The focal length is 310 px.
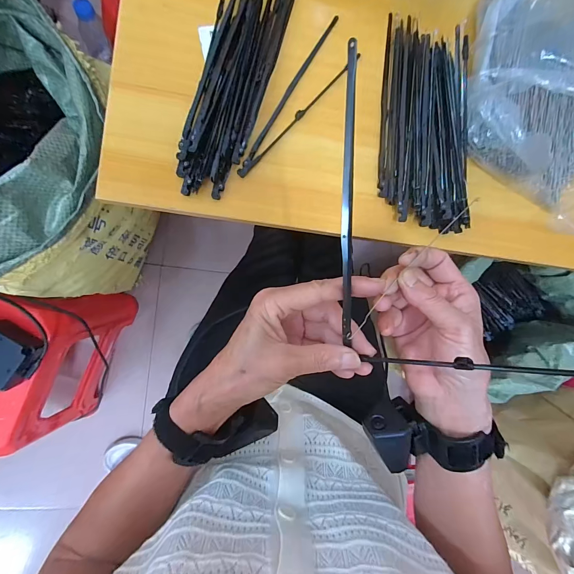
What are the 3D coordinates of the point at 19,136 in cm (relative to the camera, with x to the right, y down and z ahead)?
(-37.2, -20.9, 42.5)

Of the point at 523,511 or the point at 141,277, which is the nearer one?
the point at 523,511

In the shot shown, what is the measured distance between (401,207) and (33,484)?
113.6 cm

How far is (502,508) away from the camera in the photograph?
564 millimetres

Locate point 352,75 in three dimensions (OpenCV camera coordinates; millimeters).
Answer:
(31, -99, 144)

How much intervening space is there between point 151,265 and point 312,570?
0.706 metres

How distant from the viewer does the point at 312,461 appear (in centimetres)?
30.1

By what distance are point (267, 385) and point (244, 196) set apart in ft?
0.597

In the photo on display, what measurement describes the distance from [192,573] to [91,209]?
41.6cm

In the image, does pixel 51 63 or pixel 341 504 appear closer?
pixel 341 504

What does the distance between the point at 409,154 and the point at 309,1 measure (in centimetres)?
18.5

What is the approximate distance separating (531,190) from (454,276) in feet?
0.614

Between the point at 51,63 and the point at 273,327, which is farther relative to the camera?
the point at 51,63

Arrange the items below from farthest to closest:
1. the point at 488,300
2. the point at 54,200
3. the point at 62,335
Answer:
the point at 488,300 → the point at 62,335 → the point at 54,200

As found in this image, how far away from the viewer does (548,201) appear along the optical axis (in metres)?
0.340

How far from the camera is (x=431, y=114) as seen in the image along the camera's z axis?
1.006ft

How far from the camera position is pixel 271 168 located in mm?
299

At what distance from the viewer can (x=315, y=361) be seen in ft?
0.689

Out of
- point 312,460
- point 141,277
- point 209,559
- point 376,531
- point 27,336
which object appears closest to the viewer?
point 209,559

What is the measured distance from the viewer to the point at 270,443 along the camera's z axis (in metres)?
0.313

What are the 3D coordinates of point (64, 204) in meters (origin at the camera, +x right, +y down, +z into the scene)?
(-0.266, -0.099, 0.367)

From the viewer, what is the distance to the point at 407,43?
310mm

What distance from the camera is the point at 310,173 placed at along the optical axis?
30.0 centimetres
